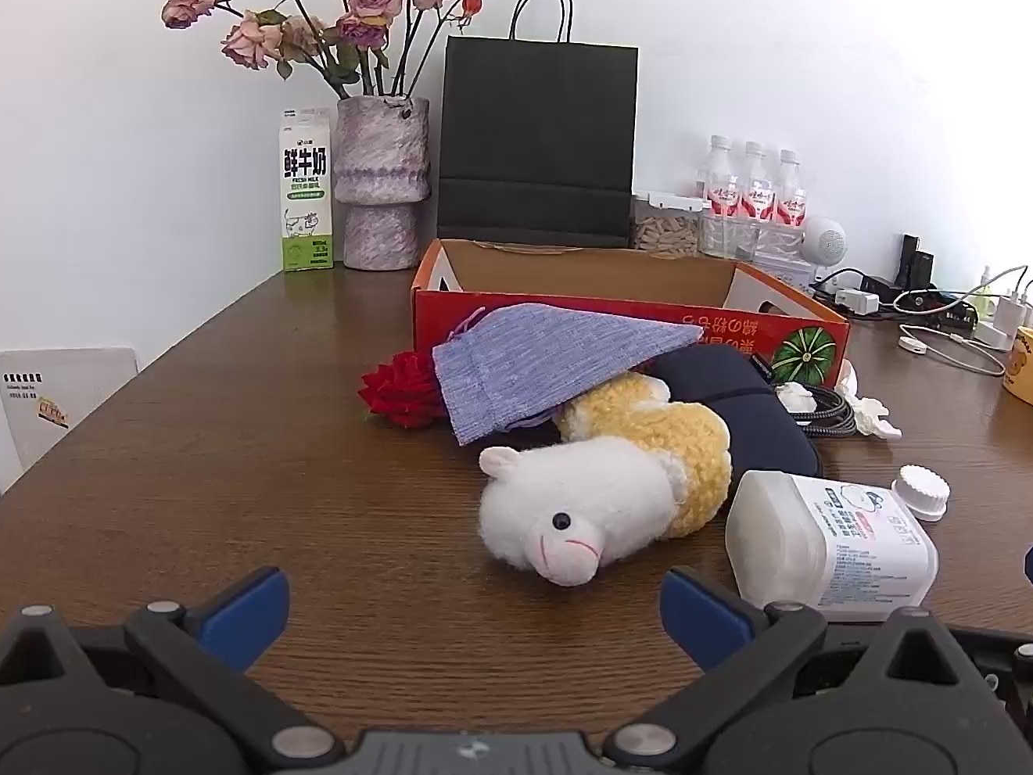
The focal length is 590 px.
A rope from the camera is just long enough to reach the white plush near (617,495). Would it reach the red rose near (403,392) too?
no

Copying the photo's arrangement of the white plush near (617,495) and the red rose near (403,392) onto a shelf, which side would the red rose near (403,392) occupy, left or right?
left

